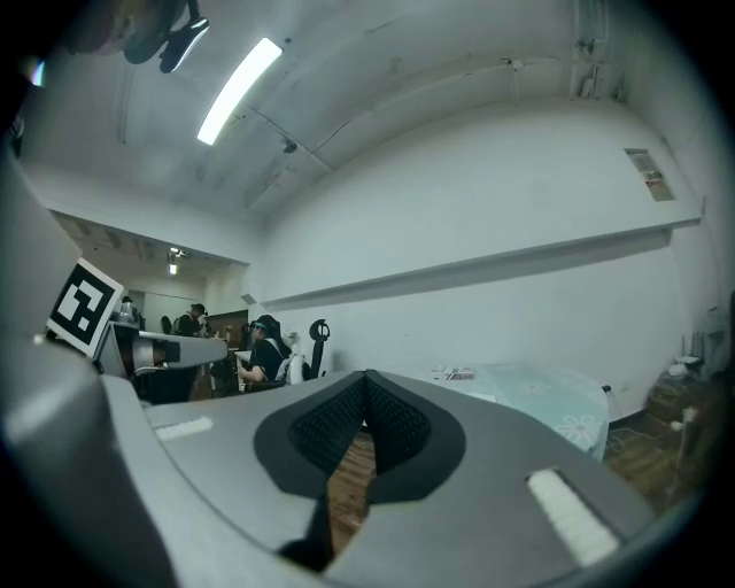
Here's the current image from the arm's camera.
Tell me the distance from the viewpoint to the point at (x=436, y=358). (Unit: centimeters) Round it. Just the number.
126
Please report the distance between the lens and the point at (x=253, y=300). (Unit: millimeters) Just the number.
2525
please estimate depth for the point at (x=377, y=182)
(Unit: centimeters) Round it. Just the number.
162
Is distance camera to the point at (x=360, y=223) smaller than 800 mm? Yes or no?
No.
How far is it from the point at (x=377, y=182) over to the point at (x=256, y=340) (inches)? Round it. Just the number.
73
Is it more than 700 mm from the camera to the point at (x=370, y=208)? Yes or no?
Yes.
